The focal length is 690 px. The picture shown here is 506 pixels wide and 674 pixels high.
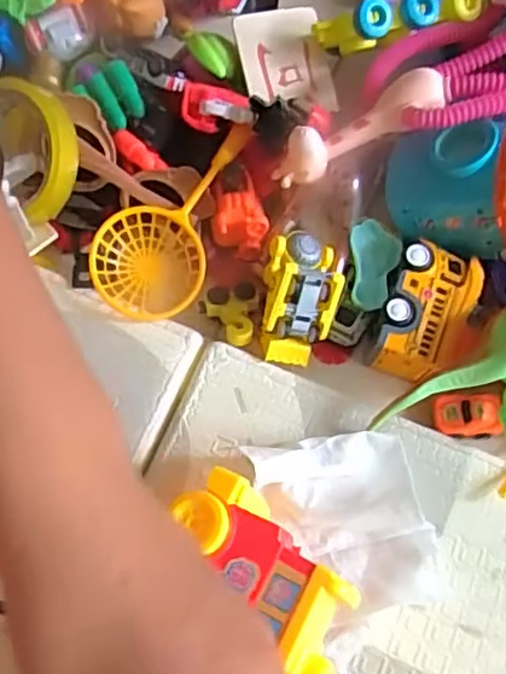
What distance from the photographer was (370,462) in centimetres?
42.9

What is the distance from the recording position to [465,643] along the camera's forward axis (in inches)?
15.95

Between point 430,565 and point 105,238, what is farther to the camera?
point 105,238

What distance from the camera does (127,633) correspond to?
17.4 centimetres

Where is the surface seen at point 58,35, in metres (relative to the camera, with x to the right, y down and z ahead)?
(-0.146, -0.225, 0.537)

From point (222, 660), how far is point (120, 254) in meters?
0.351

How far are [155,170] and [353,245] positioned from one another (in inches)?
5.88

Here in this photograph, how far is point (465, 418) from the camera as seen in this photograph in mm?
455

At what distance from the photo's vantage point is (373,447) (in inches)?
17.04

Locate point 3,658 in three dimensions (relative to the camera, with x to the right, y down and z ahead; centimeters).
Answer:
(-15.1, 19.4, 40.3)

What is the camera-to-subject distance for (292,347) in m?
0.467

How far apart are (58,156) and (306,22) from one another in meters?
0.203

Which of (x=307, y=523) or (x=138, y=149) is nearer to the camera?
(x=307, y=523)

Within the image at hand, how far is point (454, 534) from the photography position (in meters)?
0.429

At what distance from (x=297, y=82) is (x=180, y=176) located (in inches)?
4.47

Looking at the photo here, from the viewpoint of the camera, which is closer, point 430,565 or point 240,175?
point 430,565

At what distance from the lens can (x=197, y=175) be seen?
496 millimetres

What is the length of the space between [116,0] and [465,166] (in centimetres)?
28.1

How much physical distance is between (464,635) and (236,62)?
42.9cm

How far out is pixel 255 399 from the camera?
0.457 m

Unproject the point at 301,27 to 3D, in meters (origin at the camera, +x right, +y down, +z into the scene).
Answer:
(0.035, -0.222, 0.517)
